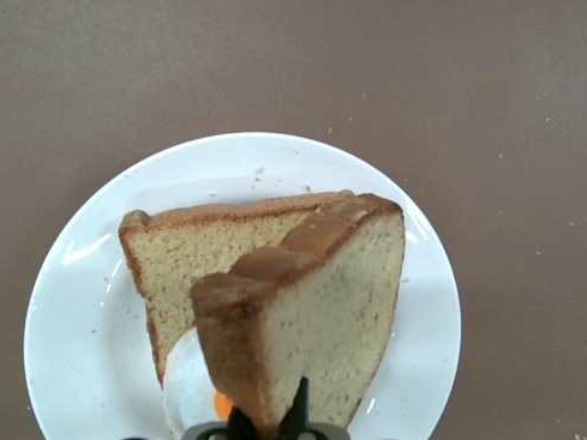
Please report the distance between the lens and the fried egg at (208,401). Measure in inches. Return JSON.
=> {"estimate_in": 6.4}
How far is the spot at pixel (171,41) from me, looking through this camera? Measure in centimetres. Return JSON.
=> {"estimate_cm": 25.2}
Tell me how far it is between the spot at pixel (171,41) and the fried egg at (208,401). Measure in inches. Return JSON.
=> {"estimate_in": 7.3}
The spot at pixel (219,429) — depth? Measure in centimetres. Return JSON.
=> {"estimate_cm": 12.0}
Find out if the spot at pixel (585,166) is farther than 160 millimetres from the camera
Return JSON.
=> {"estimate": true}
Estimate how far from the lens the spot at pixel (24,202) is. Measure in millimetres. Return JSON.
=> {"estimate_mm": 250}
